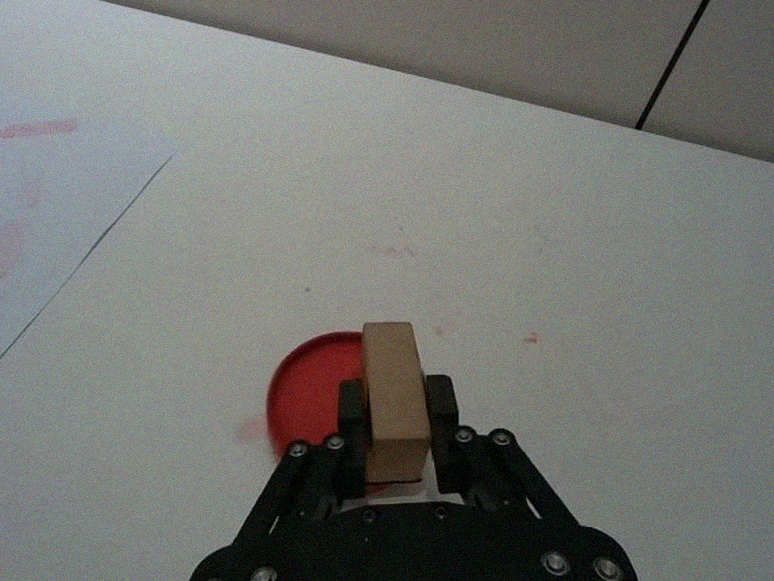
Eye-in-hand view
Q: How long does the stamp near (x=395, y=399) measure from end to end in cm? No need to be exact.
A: roughly 5 centimetres
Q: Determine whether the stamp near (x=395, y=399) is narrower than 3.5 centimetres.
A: yes
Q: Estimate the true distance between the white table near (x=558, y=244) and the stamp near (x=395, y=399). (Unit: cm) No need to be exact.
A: roughly 17 centimetres
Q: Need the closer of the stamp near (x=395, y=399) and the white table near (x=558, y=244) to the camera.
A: the stamp
